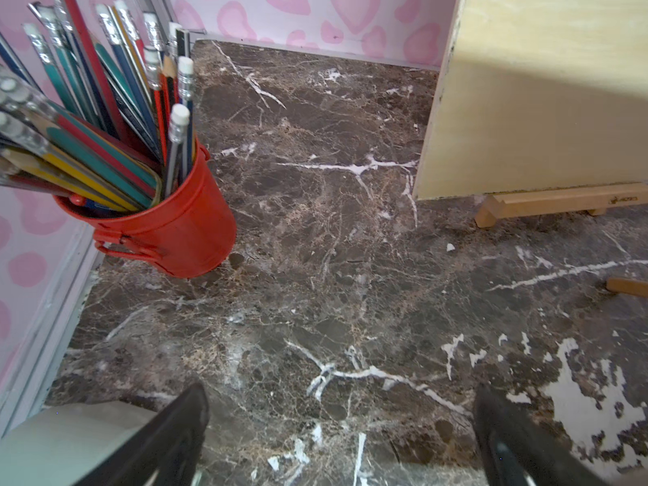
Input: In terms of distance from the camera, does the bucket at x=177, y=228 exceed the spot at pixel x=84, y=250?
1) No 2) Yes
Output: 1
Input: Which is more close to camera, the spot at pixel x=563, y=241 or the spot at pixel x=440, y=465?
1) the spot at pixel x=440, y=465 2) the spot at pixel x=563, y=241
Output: 1
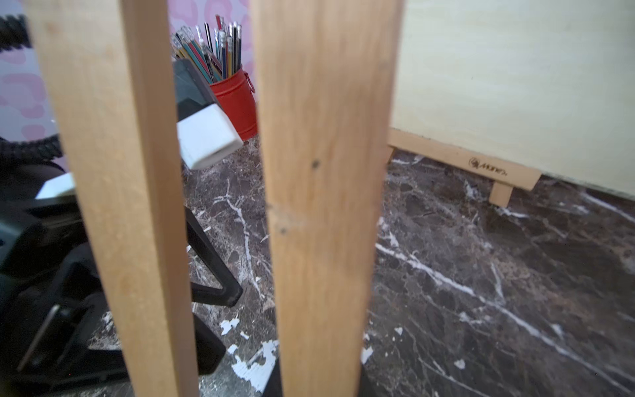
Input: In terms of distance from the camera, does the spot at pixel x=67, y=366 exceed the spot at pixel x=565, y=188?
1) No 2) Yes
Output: 1
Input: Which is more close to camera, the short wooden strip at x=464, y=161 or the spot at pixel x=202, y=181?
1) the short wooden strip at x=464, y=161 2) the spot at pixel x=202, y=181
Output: 1
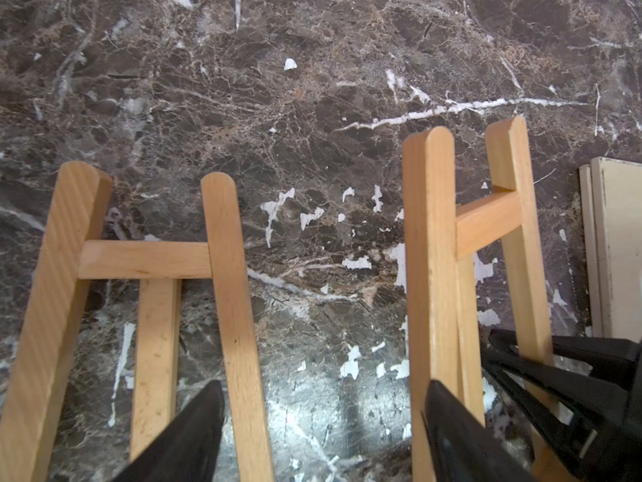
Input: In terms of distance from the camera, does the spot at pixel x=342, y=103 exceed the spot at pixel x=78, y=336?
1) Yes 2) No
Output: 1
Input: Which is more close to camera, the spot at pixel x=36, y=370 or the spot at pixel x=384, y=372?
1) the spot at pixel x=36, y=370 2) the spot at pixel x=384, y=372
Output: 1
